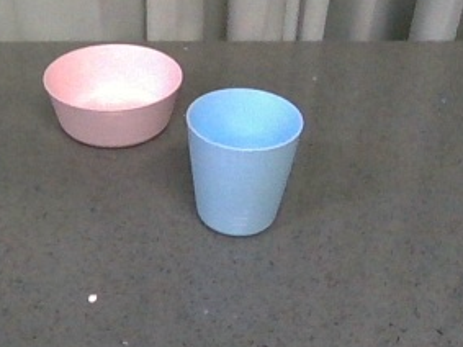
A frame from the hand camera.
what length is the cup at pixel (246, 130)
about 104 mm
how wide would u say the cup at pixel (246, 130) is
about 65 mm
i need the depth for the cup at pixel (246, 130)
about 478 mm
